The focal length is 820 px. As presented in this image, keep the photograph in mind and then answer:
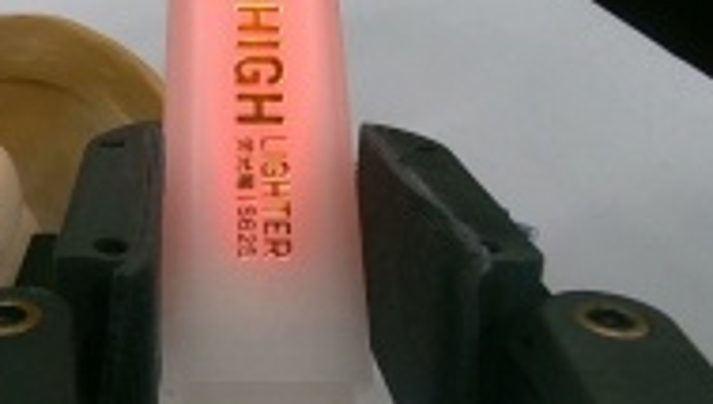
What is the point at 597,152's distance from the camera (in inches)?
13.43

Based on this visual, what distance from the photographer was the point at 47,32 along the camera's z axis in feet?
0.576

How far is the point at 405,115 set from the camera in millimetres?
319

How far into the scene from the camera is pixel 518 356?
0.268ft

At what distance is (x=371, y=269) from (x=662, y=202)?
26.1 centimetres

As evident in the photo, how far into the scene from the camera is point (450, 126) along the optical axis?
1.060 ft

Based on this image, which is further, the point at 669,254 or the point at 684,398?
the point at 669,254

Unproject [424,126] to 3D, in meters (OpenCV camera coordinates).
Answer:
(0.024, -0.029, 0.318)

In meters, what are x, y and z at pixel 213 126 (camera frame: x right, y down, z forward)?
(-0.017, -0.009, 0.098)

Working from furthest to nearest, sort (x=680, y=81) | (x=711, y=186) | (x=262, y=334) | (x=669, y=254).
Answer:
(x=680, y=81) → (x=711, y=186) → (x=669, y=254) → (x=262, y=334)

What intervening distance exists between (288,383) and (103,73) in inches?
4.41

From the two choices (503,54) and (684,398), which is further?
(503,54)

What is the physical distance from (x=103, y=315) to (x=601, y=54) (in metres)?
0.351

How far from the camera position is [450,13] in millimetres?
377

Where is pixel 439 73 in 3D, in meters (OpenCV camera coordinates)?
(0.032, -0.053, 0.344)

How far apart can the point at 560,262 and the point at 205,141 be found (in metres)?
0.216

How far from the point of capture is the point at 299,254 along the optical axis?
96 mm

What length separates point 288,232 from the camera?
0.096 meters

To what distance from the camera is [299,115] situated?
101mm

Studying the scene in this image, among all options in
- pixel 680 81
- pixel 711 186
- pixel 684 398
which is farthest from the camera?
pixel 680 81

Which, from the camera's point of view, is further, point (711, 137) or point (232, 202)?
point (711, 137)

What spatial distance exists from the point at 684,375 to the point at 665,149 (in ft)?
0.993

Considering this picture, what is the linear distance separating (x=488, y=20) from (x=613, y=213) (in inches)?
4.33
